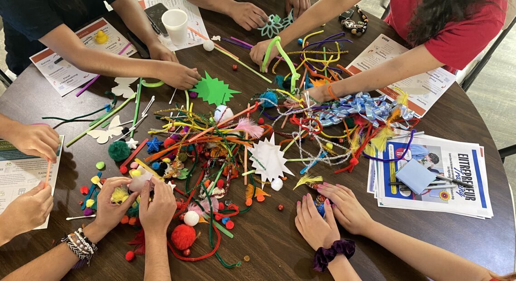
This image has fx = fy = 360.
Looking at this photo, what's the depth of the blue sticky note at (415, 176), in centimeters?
Its depth is about 90.4 centimeters.
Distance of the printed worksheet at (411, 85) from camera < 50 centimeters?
nope
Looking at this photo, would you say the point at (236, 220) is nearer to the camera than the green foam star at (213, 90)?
yep
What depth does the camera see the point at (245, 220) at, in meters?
The point at (245, 220) sits about 0.852 meters away.
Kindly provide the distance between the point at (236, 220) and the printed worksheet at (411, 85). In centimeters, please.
Around 64.3 centimeters, point to point.
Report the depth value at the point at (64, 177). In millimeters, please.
Roughly 881 millimeters from the viewpoint.
